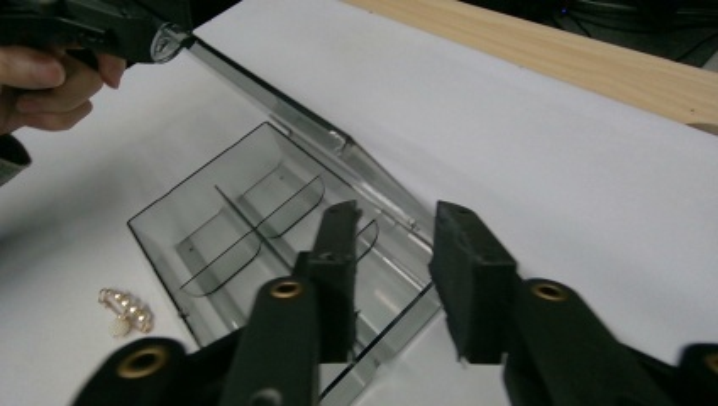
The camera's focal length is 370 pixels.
(1) Camera-to-pixel <649, 60> range?
Solution: 33.3cm
(2) how far apart the box near <210, 220> and the small pearly trinket near <126, 310>
Solution: 8.5cm
(3) how much further is the box near <210, 220> than the small pearly trinket near <126, 310> from the cam
Solution: 4.0cm
(4) Looking at this photo, is pixel <625, 153> or pixel <332, 312> farther from where the picture was taken?
Solution: pixel <625, 153>
